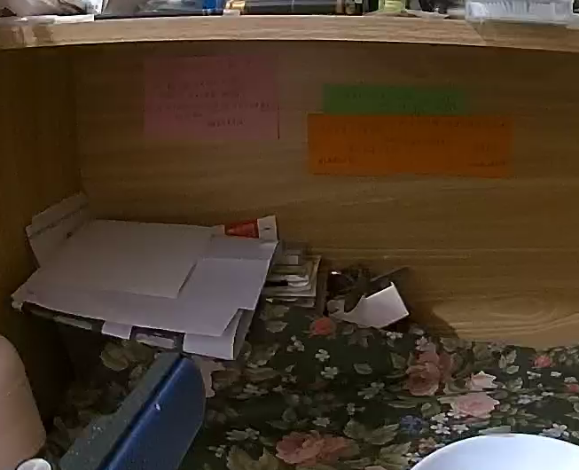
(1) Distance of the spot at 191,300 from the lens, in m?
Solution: 0.423 metres
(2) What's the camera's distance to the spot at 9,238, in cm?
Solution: 44.2 centimetres
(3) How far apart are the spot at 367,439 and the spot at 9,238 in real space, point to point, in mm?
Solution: 357 millimetres
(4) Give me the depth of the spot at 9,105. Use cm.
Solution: 43.6 centimetres
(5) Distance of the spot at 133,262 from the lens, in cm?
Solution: 47.2 centimetres
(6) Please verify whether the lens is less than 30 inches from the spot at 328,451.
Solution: Yes
